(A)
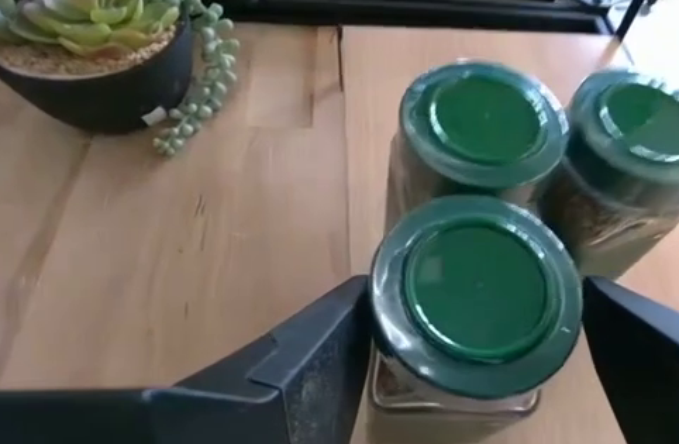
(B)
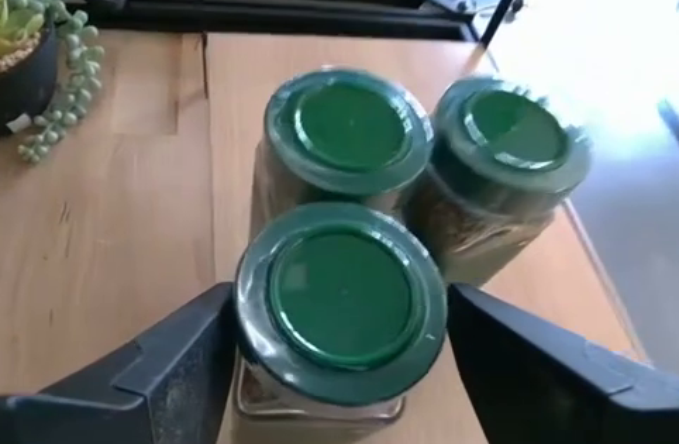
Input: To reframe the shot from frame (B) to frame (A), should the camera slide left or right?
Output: left
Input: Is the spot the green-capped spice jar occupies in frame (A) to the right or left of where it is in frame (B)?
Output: right
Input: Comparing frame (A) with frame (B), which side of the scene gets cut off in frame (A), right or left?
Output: right
